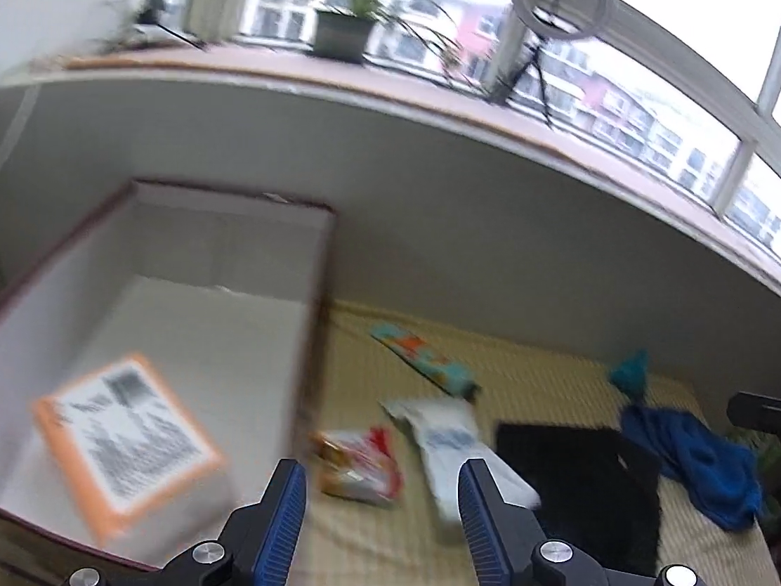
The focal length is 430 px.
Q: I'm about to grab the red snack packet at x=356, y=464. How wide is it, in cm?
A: 5.2 centimetres
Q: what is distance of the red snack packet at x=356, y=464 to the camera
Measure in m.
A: 0.275 metres
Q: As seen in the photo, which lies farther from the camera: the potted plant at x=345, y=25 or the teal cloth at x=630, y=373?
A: The potted plant
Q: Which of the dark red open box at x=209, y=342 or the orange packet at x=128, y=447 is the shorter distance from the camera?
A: The orange packet
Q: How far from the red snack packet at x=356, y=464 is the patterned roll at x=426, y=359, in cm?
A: 13.4 centimetres
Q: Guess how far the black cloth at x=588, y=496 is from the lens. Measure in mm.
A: 294 millimetres
